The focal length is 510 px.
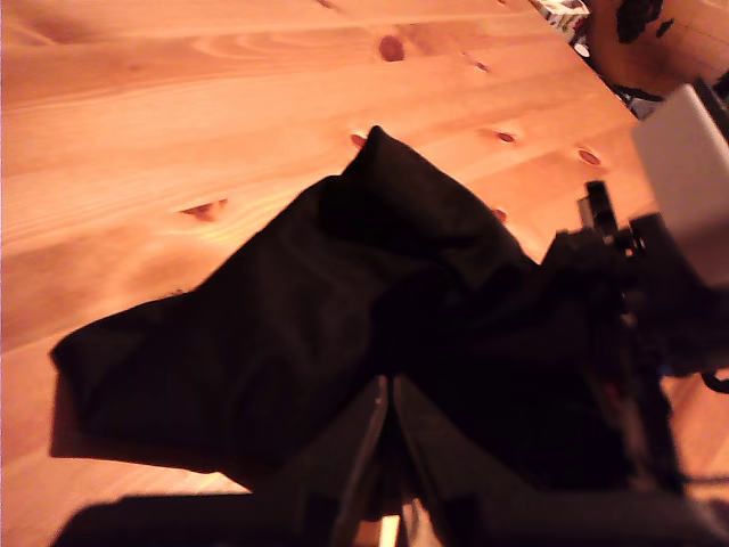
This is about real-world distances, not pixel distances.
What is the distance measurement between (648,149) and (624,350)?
0.082m

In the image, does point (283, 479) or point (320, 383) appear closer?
point (283, 479)

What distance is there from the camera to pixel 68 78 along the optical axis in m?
0.319

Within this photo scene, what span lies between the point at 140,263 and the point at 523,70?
0.479m

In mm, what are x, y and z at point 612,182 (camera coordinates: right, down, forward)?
(242, -104, 534)

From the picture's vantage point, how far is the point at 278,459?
24.5 centimetres

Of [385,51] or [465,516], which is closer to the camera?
[465,516]

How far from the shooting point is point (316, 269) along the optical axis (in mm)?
304

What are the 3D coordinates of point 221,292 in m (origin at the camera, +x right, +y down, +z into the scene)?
(-0.083, 0.005, 0.273)

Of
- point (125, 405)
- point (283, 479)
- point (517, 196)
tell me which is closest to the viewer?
point (283, 479)

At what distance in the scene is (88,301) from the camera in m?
0.256

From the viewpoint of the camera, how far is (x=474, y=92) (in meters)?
0.511

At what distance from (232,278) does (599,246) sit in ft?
0.607

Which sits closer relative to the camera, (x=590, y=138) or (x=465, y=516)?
(x=465, y=516)

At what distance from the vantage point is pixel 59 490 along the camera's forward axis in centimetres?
21.2

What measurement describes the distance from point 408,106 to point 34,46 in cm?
27.5

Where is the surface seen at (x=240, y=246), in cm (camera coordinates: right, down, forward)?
(-8.0, -2.2, 30.3)

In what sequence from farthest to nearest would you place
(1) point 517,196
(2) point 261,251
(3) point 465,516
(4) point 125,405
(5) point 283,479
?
(1) point 517,196
(2) point 261,251
(4) point 125,405
(5) point 283,479
(3) point 465,516

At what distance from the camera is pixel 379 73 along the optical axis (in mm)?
461

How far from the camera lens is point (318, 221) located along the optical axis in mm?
325

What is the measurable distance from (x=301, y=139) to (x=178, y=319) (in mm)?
177

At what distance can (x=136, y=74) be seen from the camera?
344 mm

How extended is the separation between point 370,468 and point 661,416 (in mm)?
153
